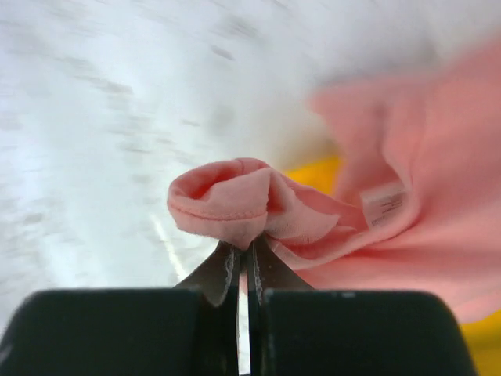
How far away is the wrinkled pink cloth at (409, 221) from the hand's fingertips? Tell me briefly. -> The fingertips are 6.5 in from the wrinkled pink cloth.
